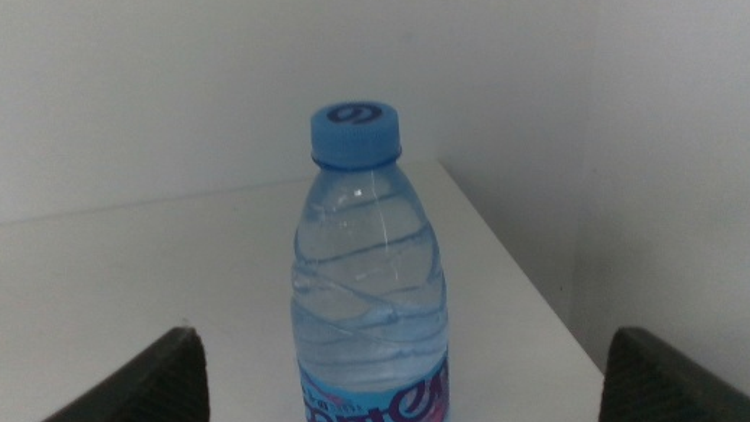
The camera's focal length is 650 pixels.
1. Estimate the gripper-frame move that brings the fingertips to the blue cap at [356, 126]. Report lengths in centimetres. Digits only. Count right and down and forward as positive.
[-1.1, -2.0, 11.2]
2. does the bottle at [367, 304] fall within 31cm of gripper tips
yes
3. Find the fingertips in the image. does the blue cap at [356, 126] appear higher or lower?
higher
